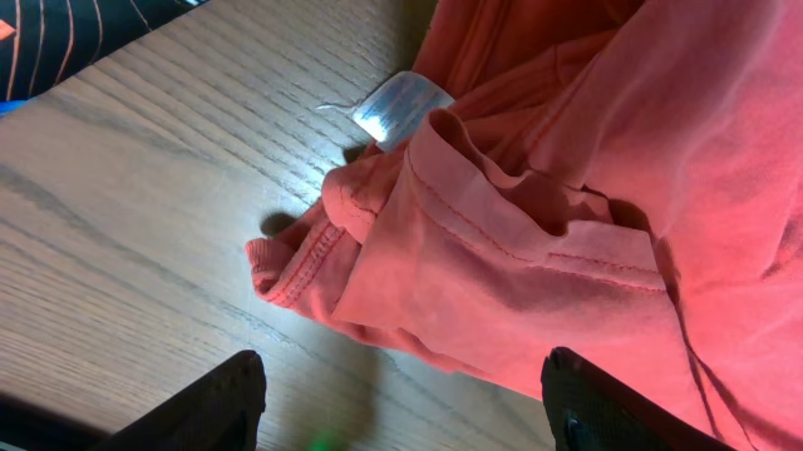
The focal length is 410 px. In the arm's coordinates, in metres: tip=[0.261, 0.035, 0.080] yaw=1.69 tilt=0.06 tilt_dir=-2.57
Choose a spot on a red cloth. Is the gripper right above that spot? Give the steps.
Red cloth: at (575, 221)
Spot straight below the gripper: (405, 272)
Offset right in the image ≈ 0.052 m
Offset up in the image ≈ 0.022 m
Image right, in the arm's axes = (cos(yaw), sin(yaw)) = (cos(1.69), sin(1.69)) = (-0.119, 0.993)
Image up, in the arm's axes = (-sin(yaw), cos(yaw)) = (-0.993, -0.119)
Move = offset right · image right + offset up · image up = 0.052 · (-0.119, 0.993) + 0.022 · (-0.993, -0.119) = (-0.028, 0.049) m
Target = tip + move = (0.261, 0.035) + (-0.028, 0.049) = (0.233, 0.084) m
Length of the move = √((-0.028)² + 0.049²) = 0.056 m
Lined up (within 0.02 m)? 0.056 ≥ 0.02, so no
